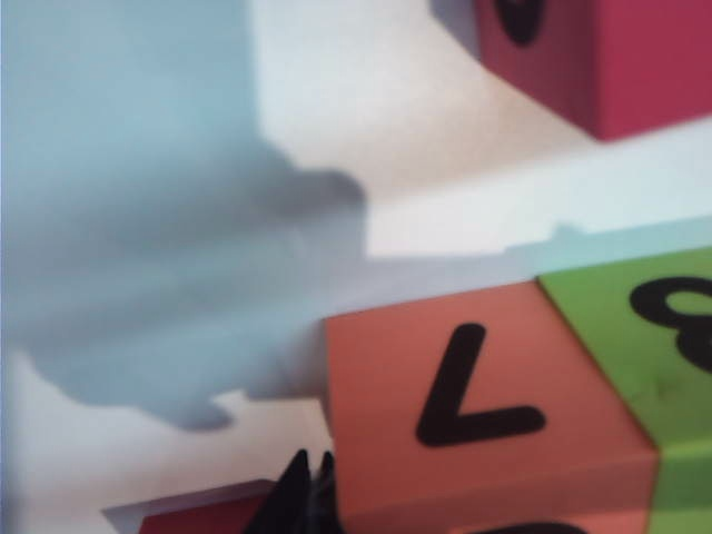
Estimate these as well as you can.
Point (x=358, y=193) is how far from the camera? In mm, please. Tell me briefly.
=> It's roughly 108 millimetres from the lens.
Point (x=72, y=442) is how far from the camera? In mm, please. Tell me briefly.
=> It's roughly 139 millimetres from the lens.
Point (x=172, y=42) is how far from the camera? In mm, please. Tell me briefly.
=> It's roughly 90 millimetres from the lens.
